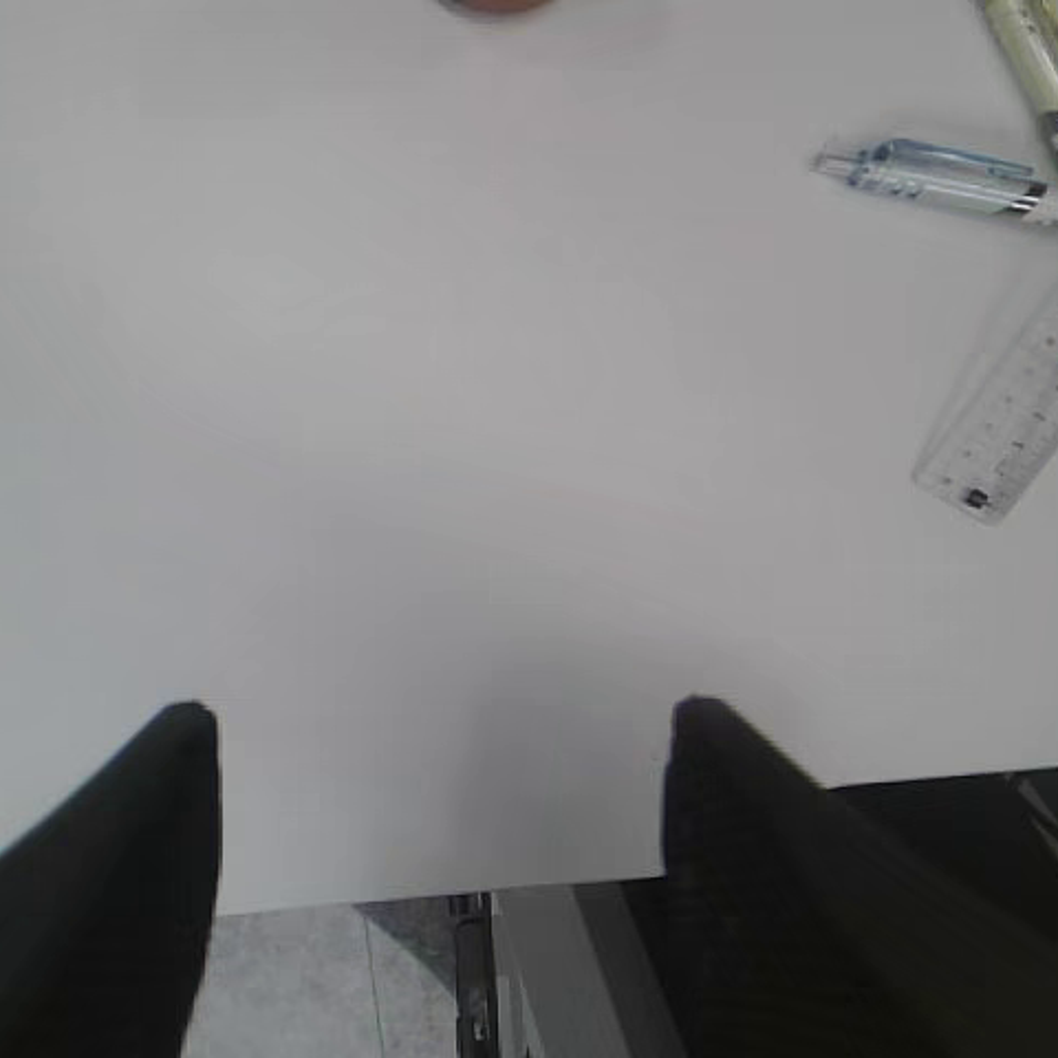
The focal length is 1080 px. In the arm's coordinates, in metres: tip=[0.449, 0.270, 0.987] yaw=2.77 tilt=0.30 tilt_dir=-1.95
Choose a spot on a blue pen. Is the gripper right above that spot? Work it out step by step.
Blue pen: at (951, 179)
Spot straight below the gripper: (431, 544)
Offset right in the picture ≈ 0.153 m
Offset up in the picture ≈ 0.111 m
Picture right, in the arm's axes = (cos(yaw), sin(yaw)) = (cos(2.77), sin(2.77)) = (-0.932, 0.363)
Picture up, in the arm's axes = (-sin(yaw), cos(yaw)) = (-0.363, -0.932)
Move = offset right × picture right + offset up × picture up = 0.153 × (-0.932, 0.363) + 0.111 × (-0.363, -0.932) = (-0.183, -0.048) m
Goal = tip + move = (0.449, 0.270) + (-0.183, -0.048) = (0.266, 0.222) m
Length of the move = √((-0.183)² + (-0.048)²) = 0.189 m
Lined up (within 0.02 m)? 0.189 ≥ 0.02, so no
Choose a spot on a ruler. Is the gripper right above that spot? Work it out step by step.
Ruler: at (1032, 402)
Spot straight below the gripper: (431, 544)
Offset right in the picture ≈ 0.183 m
Offset up in the picture ≈ 0.046 m
Picture right, in the arm's axes = (cos(yaw), sin(yaw)) = (cos(2.77), sin(2.77)) = (-0.932, 0.363)
Picture up, in the arm's axes = (-sin(yaw), cos(yaw)) = (-0.363, -0.932)
Move = offset right × picture right + offset up × picture up = 0.183 × (-0.932, 0.363) + 0.046 × (-0.363, -0.932) = (-0.187, 0.024) m
Goal = tip + move = (0.449, 0.270) + (-0.187, 0.024) = (0.262, 0.294) m
Length of the move = √((-0.187)² + 0.024²) = 0.189 m
Lined up (within 0.02 m)? 0.189 ≥ 0.02, so no
